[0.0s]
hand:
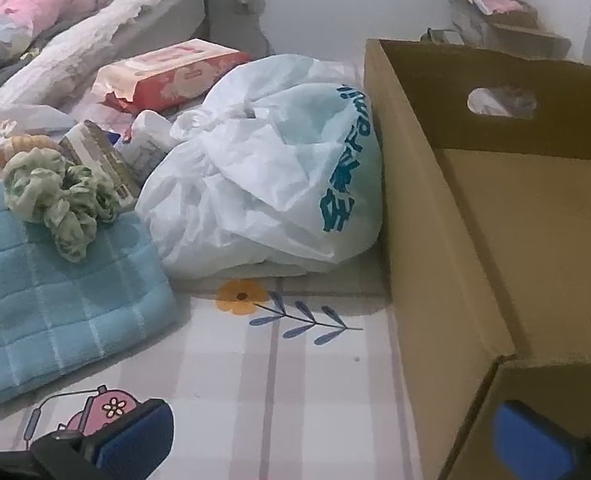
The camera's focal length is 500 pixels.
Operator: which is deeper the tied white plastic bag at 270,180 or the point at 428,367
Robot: the tied white plastic bag at 270,180
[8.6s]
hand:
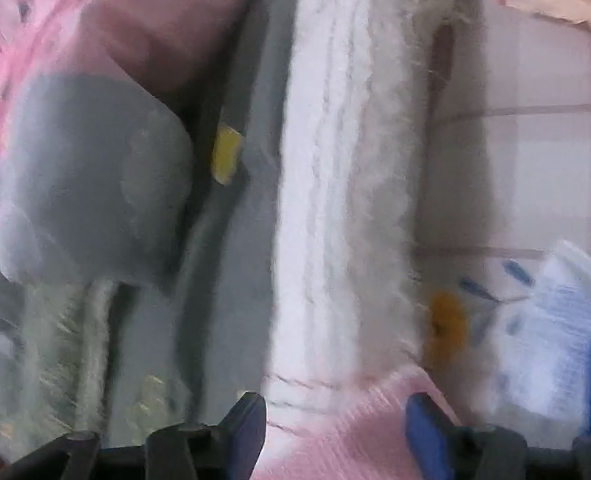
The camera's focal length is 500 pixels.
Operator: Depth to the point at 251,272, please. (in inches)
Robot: 12.4 inches
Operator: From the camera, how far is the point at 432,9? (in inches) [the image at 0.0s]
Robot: 76.1 inches
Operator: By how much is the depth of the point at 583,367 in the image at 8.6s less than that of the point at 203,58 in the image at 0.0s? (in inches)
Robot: 18.9 inches
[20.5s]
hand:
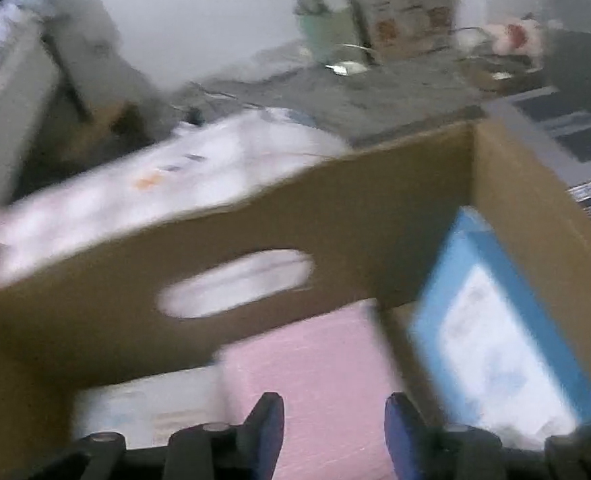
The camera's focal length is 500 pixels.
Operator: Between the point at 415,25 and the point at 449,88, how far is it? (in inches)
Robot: 11.4 inches
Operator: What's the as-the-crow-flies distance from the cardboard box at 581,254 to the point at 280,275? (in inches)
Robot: 5.6 inches
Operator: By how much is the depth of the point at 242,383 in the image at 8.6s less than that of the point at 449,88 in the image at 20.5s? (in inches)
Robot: 42.1 inches
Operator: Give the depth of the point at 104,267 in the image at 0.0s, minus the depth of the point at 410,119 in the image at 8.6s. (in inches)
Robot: 3.1 inches
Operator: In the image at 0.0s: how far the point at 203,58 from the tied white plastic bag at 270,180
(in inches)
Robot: 15.5 inches
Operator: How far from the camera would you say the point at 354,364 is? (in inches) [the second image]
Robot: 8.0 inches
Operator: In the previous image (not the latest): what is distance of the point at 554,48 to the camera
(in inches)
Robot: 8.8 inches
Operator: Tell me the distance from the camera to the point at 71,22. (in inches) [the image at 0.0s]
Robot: 38.4 inches
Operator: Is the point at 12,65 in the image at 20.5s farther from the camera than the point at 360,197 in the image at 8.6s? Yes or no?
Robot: yes
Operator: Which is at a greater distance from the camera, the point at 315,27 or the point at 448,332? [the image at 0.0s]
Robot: the point at 315,27
